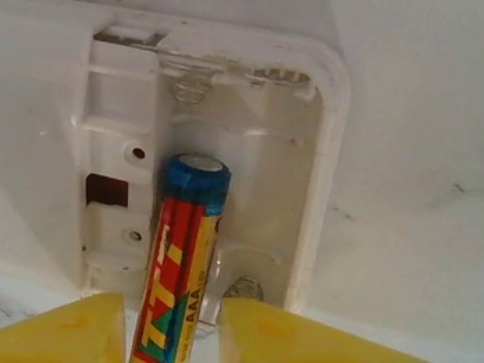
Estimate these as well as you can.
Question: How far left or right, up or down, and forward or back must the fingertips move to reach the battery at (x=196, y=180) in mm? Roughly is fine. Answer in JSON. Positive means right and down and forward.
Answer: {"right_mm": 3, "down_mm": -27, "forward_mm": 2}

